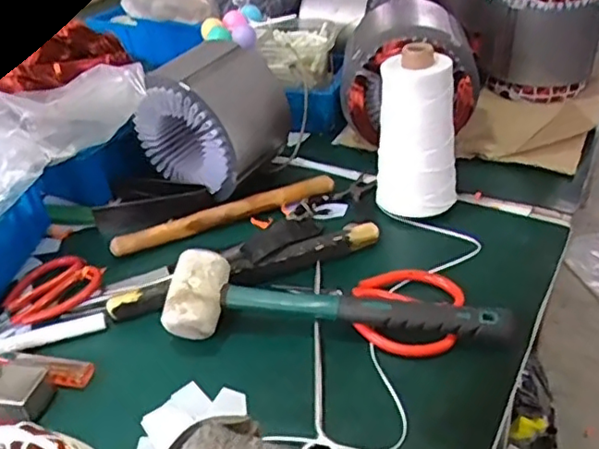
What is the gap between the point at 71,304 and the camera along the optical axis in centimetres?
57.8

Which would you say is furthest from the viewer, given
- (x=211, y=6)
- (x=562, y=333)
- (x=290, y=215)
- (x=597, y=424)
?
(x=562, y=333)

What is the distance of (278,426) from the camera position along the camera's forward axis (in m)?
0.463

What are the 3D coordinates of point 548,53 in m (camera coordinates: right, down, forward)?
(0.306, -0.211, 0.756)

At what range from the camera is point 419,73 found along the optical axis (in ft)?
1.872

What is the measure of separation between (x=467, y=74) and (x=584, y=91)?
236 mm

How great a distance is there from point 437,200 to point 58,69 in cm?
45.4

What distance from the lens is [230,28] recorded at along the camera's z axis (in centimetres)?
73.2

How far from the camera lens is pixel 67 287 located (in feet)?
1.943

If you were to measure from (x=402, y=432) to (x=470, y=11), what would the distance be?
0.653 meters

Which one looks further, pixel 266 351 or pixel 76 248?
pixel 76 248

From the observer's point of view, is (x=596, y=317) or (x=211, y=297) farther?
(x=596, y=317)

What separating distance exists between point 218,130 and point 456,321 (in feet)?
0.964

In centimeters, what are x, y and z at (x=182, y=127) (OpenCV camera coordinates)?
(-12.2, -10.1, 64.1)

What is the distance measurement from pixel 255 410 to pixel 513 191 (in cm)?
37.5

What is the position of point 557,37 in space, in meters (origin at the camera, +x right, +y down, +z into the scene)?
(0.301, -0.218, 0.718)

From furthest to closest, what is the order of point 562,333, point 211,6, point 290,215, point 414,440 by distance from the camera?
point 562,333
point 211,6
point 290,215
point 414,440

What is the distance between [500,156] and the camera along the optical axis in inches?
28.66

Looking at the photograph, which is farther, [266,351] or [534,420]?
[534,420]

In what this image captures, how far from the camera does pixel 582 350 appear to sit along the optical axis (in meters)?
1.385

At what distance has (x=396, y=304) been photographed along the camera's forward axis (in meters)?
0.505

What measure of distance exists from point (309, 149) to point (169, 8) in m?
0.316

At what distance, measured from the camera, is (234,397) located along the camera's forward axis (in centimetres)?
48.1
